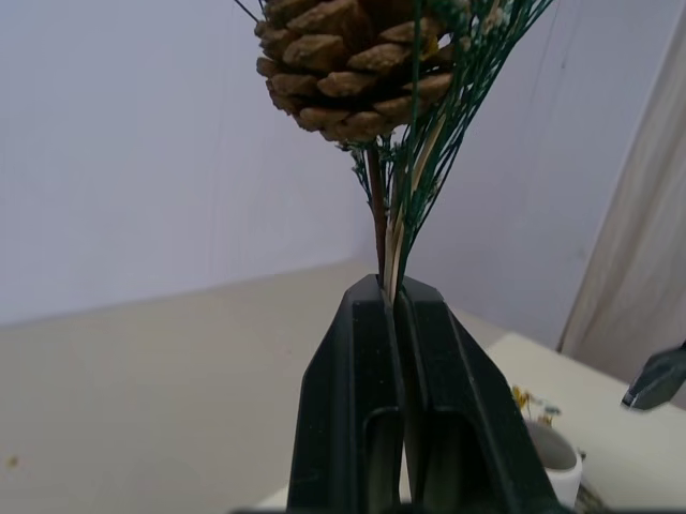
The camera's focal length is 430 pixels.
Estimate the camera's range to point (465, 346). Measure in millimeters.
Approximately 70 mm.

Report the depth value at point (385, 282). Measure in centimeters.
It's roughly 8.9 cm from the lens.

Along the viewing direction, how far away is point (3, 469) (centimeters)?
34.5 cm from the camera.

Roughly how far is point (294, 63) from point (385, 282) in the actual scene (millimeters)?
Just about 49 mm.

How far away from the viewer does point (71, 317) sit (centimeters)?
Somewhere near 55.2 cm.

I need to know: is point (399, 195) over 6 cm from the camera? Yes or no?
Yes

